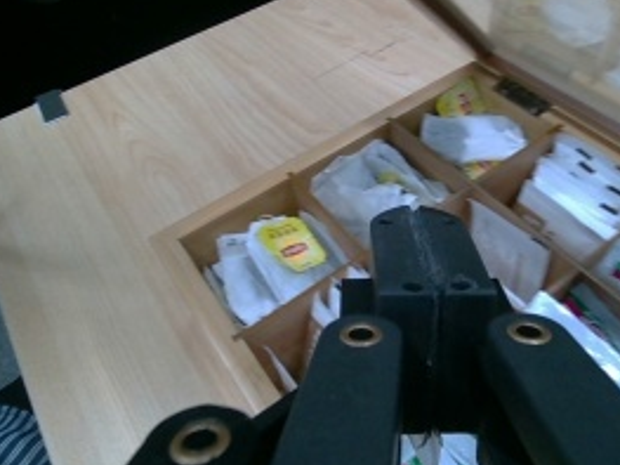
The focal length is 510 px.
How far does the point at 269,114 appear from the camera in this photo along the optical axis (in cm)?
43.7

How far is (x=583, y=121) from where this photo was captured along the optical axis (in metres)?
0.269

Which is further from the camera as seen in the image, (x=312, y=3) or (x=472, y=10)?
(x=312, y=3)

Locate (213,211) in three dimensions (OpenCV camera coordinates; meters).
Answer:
(-0.049, -0.011, 0.275)

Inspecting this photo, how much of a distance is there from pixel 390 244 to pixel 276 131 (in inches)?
13.39

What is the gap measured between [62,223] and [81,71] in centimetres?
81.1

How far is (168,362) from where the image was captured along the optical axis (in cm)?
31.0

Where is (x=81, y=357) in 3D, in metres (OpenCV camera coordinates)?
(-0.132, 0.073, 0.320)

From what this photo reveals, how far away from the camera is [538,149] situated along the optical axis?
27.5 centimetres

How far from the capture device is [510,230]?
243 millimetres

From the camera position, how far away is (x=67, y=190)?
412 mm

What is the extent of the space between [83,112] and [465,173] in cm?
34.9

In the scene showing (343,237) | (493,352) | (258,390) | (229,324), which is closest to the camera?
(493,352)

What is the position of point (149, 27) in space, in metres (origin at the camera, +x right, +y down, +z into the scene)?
(-0.325, -0.421, 1.074)

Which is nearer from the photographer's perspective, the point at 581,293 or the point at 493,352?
the point at 493,352

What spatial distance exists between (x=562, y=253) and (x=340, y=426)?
0.201 metres

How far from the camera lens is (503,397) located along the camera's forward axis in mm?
65

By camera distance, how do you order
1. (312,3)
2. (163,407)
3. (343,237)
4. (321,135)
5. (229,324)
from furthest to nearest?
(312,3) → (321,135) → (163,407) → (343,237) → (229,324)

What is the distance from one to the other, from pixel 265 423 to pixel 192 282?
19.2cm

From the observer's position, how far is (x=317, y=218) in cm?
27.6

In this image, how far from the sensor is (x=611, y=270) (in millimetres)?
217

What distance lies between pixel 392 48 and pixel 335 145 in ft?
0.749

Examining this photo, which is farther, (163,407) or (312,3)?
(312,3)
